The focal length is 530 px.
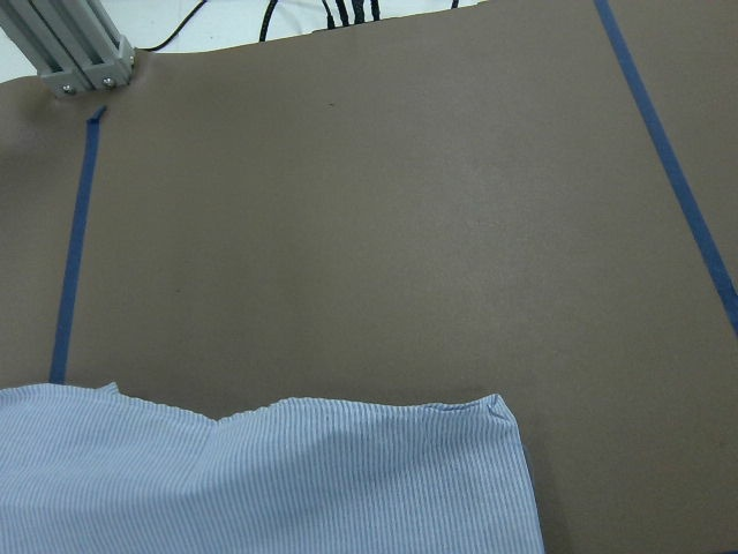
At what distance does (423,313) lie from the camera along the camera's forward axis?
31.8 cm

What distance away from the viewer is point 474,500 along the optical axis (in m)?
0.264

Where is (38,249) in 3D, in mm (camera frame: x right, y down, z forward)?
(-229, -18, 368)

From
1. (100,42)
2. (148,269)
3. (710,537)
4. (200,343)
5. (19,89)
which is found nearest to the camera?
(710,537)

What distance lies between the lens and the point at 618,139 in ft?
1.169

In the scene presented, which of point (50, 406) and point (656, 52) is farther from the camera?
point (656, 52)

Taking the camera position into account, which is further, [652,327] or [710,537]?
[652,327]

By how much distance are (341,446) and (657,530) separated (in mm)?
160

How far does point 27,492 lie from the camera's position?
11.35 inches

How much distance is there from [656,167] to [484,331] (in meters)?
0.160

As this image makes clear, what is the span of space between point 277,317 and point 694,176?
27.8cm

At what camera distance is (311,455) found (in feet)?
0.936

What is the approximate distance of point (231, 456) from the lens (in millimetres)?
290

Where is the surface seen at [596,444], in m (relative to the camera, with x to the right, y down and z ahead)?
(0.117, 0.088, 0.276)

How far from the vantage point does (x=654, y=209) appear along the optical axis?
1.086ft

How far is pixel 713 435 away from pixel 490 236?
0.159m

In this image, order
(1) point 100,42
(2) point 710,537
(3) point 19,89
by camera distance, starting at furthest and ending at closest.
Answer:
(3) point 19,89, (1) point 100,42, (2) point 710,537

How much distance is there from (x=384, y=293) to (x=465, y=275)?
0.166ft

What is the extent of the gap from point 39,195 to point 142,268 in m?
0.112

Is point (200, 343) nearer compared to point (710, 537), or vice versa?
point (710, 537)

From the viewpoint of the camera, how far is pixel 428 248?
0.336m

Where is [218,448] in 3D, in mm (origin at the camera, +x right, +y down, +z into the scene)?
(-83, 95, 293)

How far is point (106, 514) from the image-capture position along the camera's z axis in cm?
28.1
